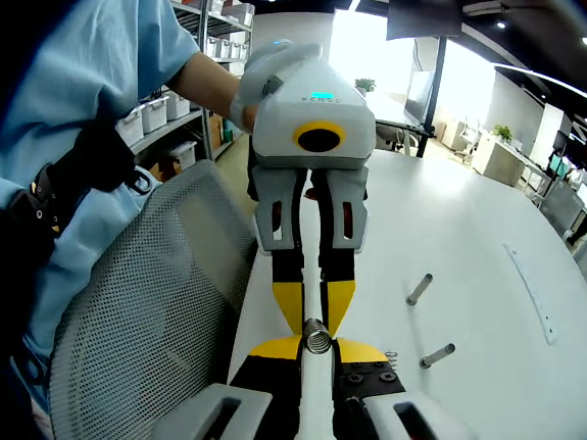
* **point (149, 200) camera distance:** 212 mm
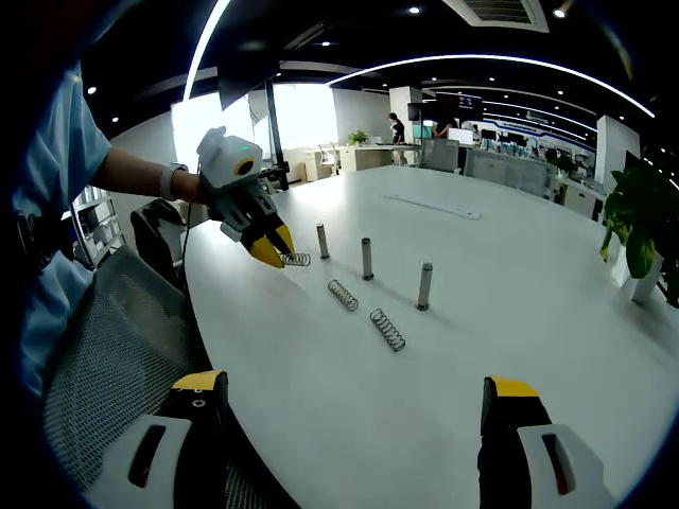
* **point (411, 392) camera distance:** 170 mm
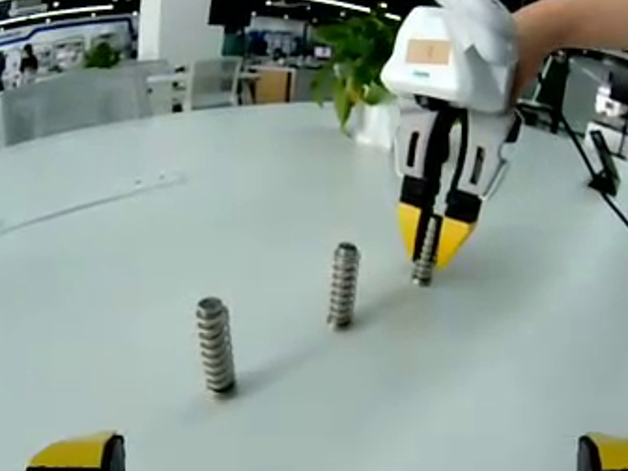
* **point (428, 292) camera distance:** 301 mm
